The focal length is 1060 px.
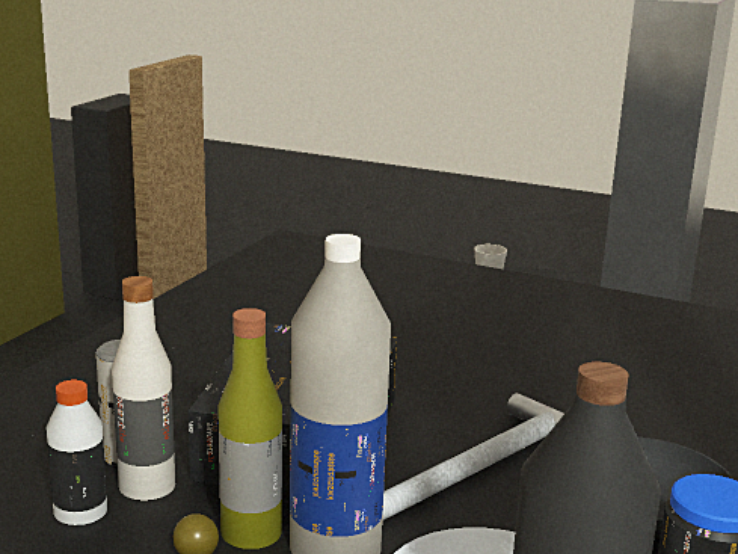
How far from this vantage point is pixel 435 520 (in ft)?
3.53

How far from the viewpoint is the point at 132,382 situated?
3.386 ft

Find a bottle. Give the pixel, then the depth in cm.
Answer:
(583,533), 67.9 cm

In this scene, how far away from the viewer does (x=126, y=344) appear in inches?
40.69

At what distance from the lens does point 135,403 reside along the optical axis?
1.04m

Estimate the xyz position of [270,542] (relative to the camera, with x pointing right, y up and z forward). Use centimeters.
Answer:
(-9.5, -25.6, 101.9)

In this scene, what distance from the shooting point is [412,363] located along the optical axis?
141.7 centimetres

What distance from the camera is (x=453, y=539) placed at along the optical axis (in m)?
1.02

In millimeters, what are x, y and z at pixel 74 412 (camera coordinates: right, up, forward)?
(-283, -131, 1001)

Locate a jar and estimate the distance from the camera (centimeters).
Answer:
[710,545], 92.7 centimeters

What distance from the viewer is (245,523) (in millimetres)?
1001

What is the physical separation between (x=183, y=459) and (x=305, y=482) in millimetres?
247

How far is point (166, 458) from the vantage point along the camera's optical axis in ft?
3.54

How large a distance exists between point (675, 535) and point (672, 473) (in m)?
0.20

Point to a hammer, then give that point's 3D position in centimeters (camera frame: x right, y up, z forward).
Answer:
(476, 455), at (11.3, -19.0, 115.2)
